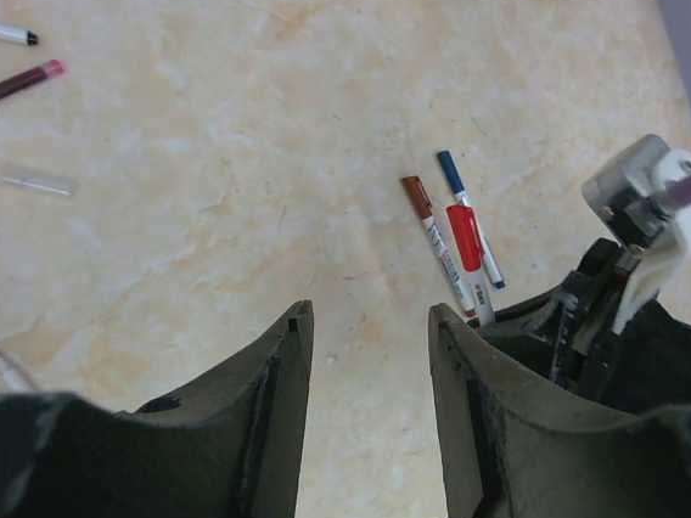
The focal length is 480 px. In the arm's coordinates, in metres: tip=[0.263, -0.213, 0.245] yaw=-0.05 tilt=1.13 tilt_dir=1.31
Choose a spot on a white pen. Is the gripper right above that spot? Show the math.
White pen: at (13, 35)
Where the gripper would land: (249, 340)
Offset right in the picture ≈ -0.169 m
Offset up in the picture ≈ 0.196 m
Picture right, in the arm's axes = (cos(yaw), sin(yaw)) = (cos(-0.05), sin(-0.05)) = (0.999, -0.050)
Picture up, in the arm's axes = (-sin(yaw), cos(yaw)) = (0.050, 0.999)
Move = offset right × picture right + offset up × picture up = -0.169 × (0.999, -0.050) + 0.196 × (0.050, 0.999) = (-0.159, 0.204) m
Target = tip + move = (0.263, -0.213) + (-0.159, 0.204) = (0.104, -0.009) m
Distance to move = √((-0.159)² + 0.204²) = 0.259 m
Lined up (within 0.02 m)? 0.259 ≥ 0.02, so no
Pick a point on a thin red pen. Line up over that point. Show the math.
Thin red pen: at (51, 68)
Where the gripper would land: (249, 340)
Offset right in the picture ≈ -0.147 m
Offset up in the picture ≈ 0.180 m
Picture right, in the arm's axes = (cos(yaw), sin(yaw)) = (cos(-0.05), sin(-0.05)) = (0.999, -0.050)
Picture up, in the arm's axes = (-sin(yaw), cos(yaw)) = (0.050, 0.999)
Move = offset right × picture right + offset up × picture up = -0.147 × (0.999, -0.050) + 0.180 × (0.050, 0.999) = (-0.138, 0.187) m
Target = tip + move = (0.263, -0.213) + (-0.138, 0.187) = (0.125, -0.026) m
Distance to move = √((-0.138)² + 0.187²) = 0.232 m
Lined up already (within 0.02 m)? 0.232 ≥ 0.02, so no
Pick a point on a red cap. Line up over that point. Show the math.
Red cap: at (462, 217)
Where the gripper would land: (249, 340)
Offset right in the picture ≈ 0.093 m
Offset up in the picture ≈ 0.067 m
Picture right, in the arm's axes = (cos(yaw), sin(yaw)) = (cos(-0.05), sin(-0.05)) = (0.999, -0.050)
Picture up, in the arm's axes = (-sin(yaw), cos(yaw)) = (0.050, 0.999)
Move = offset right × picture right + offset up × picture up = 0.093 × (0.999, -0.050) + 0.067 × (0.050, 0.999) = (0.096, 0.062) m
Target = tip + move = (0.263, -0.213) + (0.096, 0.062) = (0.359, -0.151) m
Distance to move = √(0.096² + 0.062²) = 0.114 m
Lined up already (within 0.02 m)? 0.114 ≥ 0.02, so no
